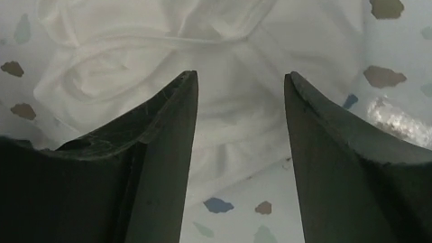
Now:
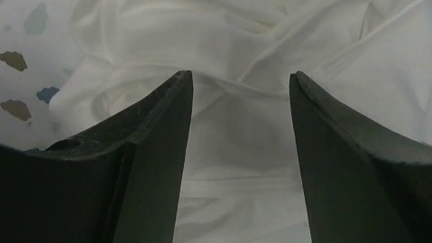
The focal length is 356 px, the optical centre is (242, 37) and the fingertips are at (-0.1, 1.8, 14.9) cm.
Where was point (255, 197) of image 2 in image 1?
[228, 144]
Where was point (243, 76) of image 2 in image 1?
[181, 30]
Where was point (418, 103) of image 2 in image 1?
[352, 26]
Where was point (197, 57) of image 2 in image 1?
[139, 23]
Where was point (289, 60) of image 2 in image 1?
[217, 9]
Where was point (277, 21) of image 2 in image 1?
out of view
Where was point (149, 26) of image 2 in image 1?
[93, 4]
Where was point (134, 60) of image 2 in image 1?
[91, 39]
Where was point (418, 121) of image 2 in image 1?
[359, 45]
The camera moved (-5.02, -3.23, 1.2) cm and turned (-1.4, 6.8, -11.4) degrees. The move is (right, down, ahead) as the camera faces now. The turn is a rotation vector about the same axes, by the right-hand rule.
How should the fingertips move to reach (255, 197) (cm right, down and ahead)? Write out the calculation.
Match in image 1: (228, 144)
Lens distortion: small
With the camera's turn undone = (228, 144) rotated by (1.4, -6.8, 11.4) degrees = (165, 127)
Parallax in x = 165 - 255 = -90 px
Pixels from centre = 165 - 242 = -77 px
Depth = (focal length × move right - pixels from centre × move ahead) / parallax = (356 × (-5.02) - (-77) × 1.2) / (-90) = (-1787.12 - (-92.4)) / (-90) = -1694.72 / (-90) = 18.8 cm
Right of the camera = (x - centre x) × depth / focal length = (255 - 242) × 18.8 / 356 = 0.7 cm
Down from the camera = (y - centre y) × depth / focal length = (197 - 37) × 18.8 / 356 = 8.4 cm
From the fingertips = (right, down, depth) - fingertips = (0.7, 8.4, 18.8) - (-0.1, 1.8, 14.9) = (0.8, 6.6, 3.9) cm
Between the fingers? no
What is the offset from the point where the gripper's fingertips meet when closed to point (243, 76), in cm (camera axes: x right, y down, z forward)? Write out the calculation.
Match in image 1: (181, 30)
Lens distortion: small
With the camera's turn undone = (181, 30) rotated by (1.4, -6.8, 11.4) degrees = (140, 4)
Parallax in x = 140 - 243 = -103 px
Pixels from centre = 140 - 242 = -102 px
Depth = (focal length × move right - pixels from centre × move ahead) / parallax = (356 × (-5.02) - (-102) × 1.2) / (-103) = (-1787.12 - (-122.4)) / (-103) = -1664.72 / (-103) = 16.2 cm
Right of the camera = (x - centre x) × depth / focal length = (243 - 242) × 16.2 / 356 = 0.0 cm
Down from the camera = (y - centre y) × depth / focal length = (76 - 37) × 16.2 / 356 = 1.8 cm
From the fingertips = (right, down, depth) - fingertips = (0.0, 1.8, 16.2) - (-0.1, 1.8, 14.9) = (0.1, 0.0, 1.3) cm
Between the fingers? maybe
